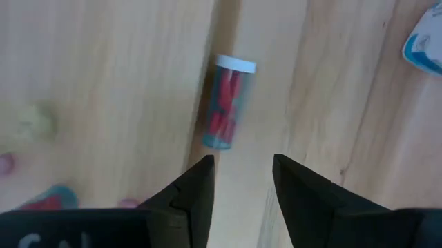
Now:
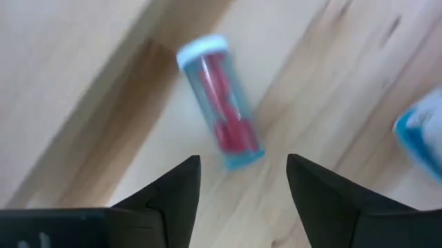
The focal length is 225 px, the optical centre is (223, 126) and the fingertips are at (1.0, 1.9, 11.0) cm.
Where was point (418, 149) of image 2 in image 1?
[426, 65]
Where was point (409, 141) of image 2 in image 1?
[417, 61]
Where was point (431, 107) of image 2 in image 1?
[427, 32]
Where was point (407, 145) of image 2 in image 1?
[417, 63]
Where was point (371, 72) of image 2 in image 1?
[370, 19]
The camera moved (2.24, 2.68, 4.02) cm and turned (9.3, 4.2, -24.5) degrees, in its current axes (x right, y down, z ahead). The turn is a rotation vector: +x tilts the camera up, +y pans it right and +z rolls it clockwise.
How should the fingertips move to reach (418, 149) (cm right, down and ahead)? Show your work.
Match in image 1: (426, 65)
Lens distortion: small
With the camera's turn undone = (426, 65) rotated by (-9.3, -4.2, 24.5) degrees = (397, 184)
Parallax in y = 184 - 149 = 35 px
Pixels from centre = 184 - 126 = 58 px
Depth = (focal length * move down - pixels from centre * move ahead) / parallax = (225 * 2.68 - 58 * 4.02) / 35 = (603 - 233.16) / 35 = 369.84 / 35 = 10.6 cm
Right of the camera: about 9.4 cm
Down from the camera: about 1.1 cm
From the fingertips = (right, down, depth) - fingertips = (9.4, 1.1, 10.6) - (1.0, 1.9, 11.0) = (8.4, -0.8, -0.4) cm
Between the fingers? no
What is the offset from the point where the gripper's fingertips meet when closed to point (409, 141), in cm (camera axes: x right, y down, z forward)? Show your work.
Match in image 1: (417, 61)
Lens distortion: small
With the camera's turn undone = (417, 61) rotated by (-9.3, -4.2, 24.5) degrees = (391, 177)
Parallax in y = 177 - 141 = 36 px
Pixels from centre = 177 - 126 = 51 px
Depth = (focal length * move down - pixels from centre * move ahead) / parallax = (225 * 2.68 - 51 * 4.02) / 36 = (603 - 205.02) / 36 = 397.98 / 36 = 11.1 cm
Right of the camera: about 9.4 cm
Down from the camera: about 0.8 cm
From the fingertips = (right, down, depth) - fingertips = (9.4, 0.8, 11.1) - (1.0, 1.9, 11.0) = (8.4, -1.1, 0.1) cm
Between the fingers? no
